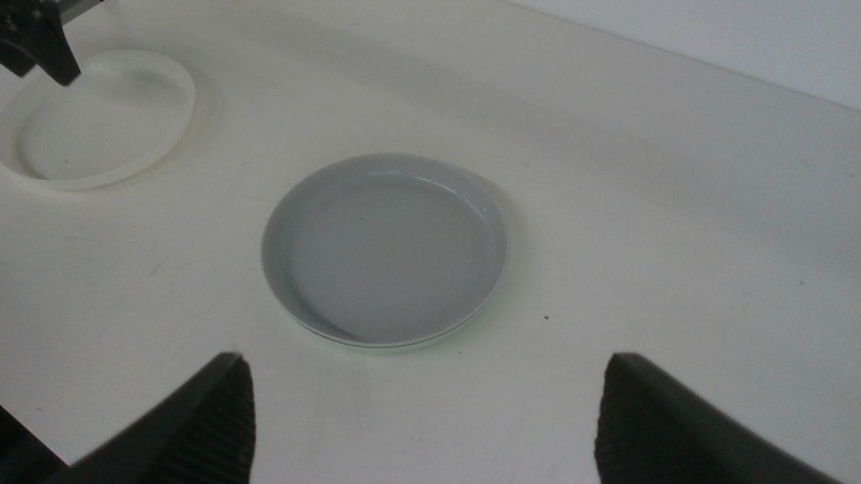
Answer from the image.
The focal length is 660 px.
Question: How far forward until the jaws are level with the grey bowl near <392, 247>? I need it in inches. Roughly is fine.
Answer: It's 15in.

